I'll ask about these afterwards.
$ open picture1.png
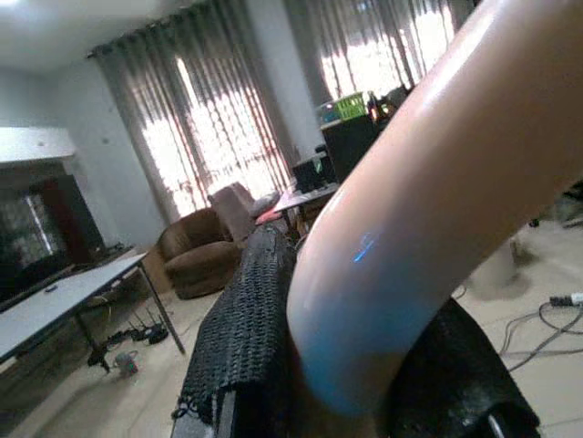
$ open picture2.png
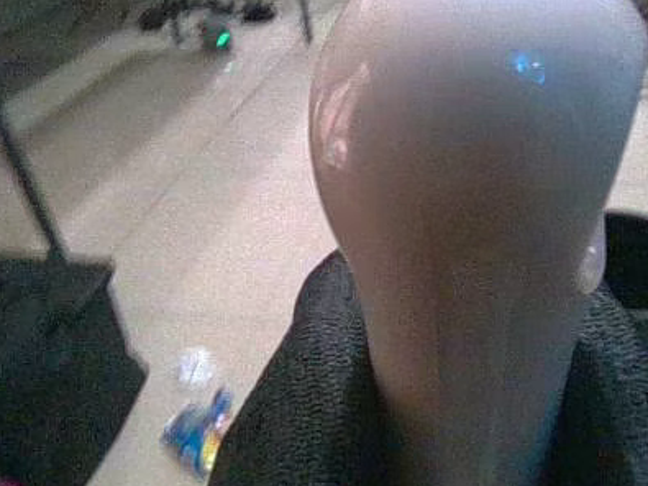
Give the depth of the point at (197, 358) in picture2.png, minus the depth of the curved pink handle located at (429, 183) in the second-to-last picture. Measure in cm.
106.4 cm

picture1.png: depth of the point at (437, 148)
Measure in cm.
Approx. 6.2 cm

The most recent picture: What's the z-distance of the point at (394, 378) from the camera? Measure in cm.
Approx. 6.0 cm

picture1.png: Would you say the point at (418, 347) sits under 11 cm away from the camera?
Yes

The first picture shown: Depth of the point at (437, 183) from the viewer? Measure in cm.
Approx. 6.3 cm

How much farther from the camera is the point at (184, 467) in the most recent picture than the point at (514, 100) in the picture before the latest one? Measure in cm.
90.8 cm

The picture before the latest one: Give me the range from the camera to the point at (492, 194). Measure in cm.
Approx. 6.2 cm

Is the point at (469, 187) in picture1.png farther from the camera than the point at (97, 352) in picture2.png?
No

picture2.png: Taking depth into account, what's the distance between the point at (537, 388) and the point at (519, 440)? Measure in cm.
Approx. 0.6 cm

